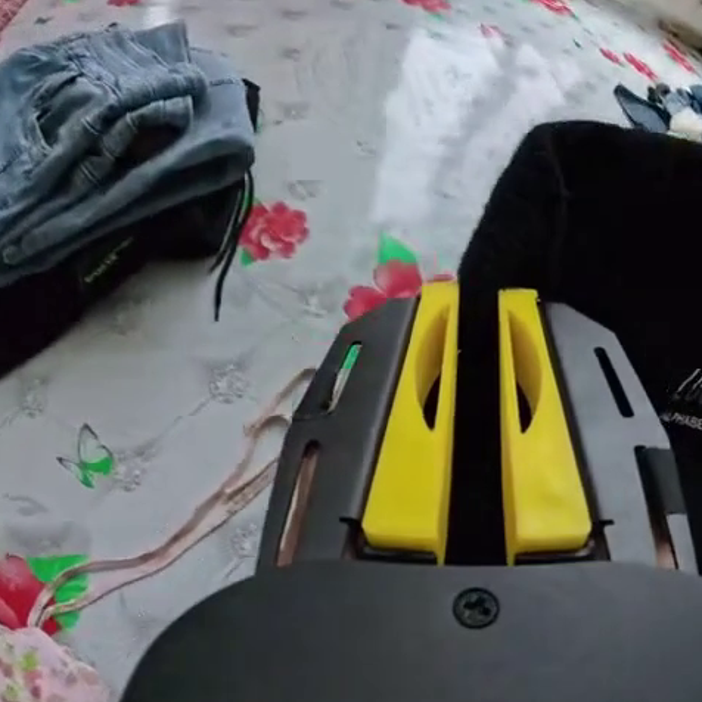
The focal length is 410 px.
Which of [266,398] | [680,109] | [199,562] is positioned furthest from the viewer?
[680,109]

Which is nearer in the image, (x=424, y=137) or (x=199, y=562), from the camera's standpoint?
(x=199, y=562)

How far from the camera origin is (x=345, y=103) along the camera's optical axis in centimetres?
74.3

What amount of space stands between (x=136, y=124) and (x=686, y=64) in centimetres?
263.6

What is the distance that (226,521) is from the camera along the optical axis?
47.1 centimetres

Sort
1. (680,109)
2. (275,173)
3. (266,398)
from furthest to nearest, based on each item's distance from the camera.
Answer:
(680,109) > (275,173) > (266,398)

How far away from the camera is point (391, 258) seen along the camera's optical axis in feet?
2.06

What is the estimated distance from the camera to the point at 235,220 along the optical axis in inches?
23.96

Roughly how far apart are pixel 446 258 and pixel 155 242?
426 mm

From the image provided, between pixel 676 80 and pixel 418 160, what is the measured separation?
1695mm

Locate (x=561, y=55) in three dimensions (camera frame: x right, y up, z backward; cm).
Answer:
(63.6, 97.9, -101.0)

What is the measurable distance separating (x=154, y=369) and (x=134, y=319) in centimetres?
7.5

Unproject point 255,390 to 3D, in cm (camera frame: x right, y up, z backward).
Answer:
(-12.0, -4.9, -53.1)

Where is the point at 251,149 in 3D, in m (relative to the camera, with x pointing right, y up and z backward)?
(-0.122, 0.215, -0.432)

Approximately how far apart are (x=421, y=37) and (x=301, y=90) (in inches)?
17.06

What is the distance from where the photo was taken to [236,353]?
544 mm

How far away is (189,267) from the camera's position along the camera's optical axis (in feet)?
1.88

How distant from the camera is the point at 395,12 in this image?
35.95 inches

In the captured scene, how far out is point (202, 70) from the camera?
0.48 meters

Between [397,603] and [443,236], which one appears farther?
[443,236]

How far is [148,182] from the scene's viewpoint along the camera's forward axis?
1.405ft

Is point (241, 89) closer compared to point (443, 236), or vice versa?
point (241, 89)

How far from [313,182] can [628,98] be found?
115.2 centimetres
